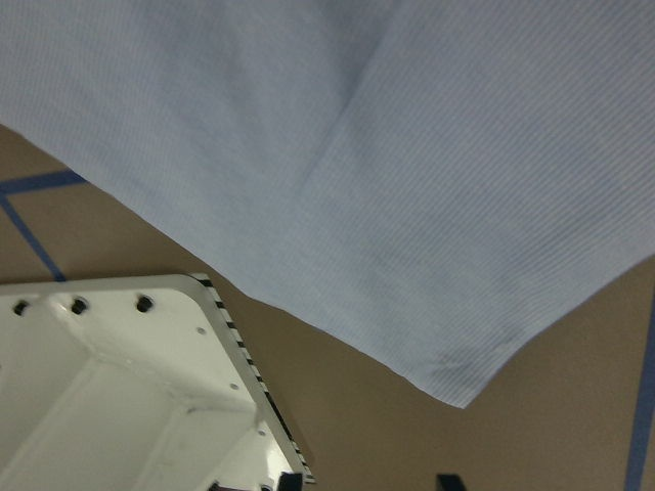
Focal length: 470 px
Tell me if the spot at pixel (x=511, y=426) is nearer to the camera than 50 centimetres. Yes.
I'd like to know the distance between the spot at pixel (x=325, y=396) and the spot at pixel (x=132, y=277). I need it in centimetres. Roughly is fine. 17 centimetres.
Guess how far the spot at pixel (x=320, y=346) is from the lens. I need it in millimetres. 328 millimetres.
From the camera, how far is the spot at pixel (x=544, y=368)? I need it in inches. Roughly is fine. 11 inches.
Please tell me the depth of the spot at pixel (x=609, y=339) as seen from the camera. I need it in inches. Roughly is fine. 10 inches.
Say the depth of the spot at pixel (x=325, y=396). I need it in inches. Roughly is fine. 14 inches.
